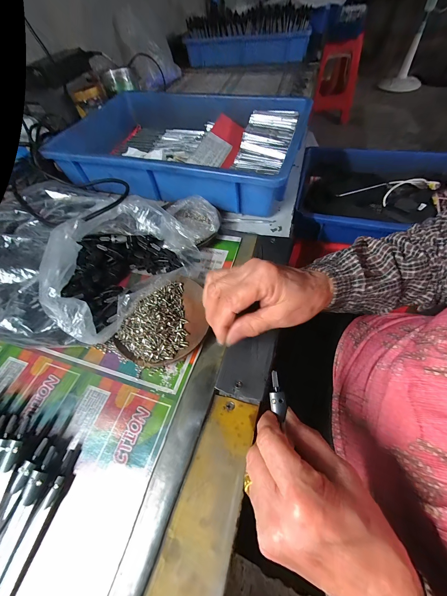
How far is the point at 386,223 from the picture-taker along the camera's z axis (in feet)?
1.443

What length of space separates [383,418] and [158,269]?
31.9 centimetres

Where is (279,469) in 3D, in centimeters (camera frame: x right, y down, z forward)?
(3.5, 10.8, 14.9)

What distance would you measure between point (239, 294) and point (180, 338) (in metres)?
0.102

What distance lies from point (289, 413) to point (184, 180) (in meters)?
0.347

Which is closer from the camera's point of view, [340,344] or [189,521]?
[189,521]

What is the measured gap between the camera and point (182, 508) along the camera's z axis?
0.192 m

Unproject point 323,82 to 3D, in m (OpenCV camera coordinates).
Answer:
(0.750, -1.608, 1.764)

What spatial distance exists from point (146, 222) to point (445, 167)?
717mm

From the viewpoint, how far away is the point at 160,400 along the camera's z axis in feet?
0.783

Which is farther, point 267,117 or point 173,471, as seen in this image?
point 267,117

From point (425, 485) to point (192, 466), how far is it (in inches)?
7.64

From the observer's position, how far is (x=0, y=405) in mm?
247

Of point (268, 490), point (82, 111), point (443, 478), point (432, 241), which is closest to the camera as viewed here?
point (268, 490)

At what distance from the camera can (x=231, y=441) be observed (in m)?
0.215

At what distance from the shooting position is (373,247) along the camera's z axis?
0.277 metres

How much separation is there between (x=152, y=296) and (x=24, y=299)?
132mm

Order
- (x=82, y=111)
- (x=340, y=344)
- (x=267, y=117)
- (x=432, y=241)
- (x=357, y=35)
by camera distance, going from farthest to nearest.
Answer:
(x=357, y=35)
(x=82, y=111)
(x=267, y=117)
(x=340, y=344)
(x=432, y=241)

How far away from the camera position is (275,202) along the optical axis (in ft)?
1.319

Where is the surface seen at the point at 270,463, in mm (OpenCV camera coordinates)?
(31, 110, 157)

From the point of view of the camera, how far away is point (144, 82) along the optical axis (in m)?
0.774

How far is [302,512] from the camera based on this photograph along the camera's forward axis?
12.8cm

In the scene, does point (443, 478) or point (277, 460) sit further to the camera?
point (443, 478)
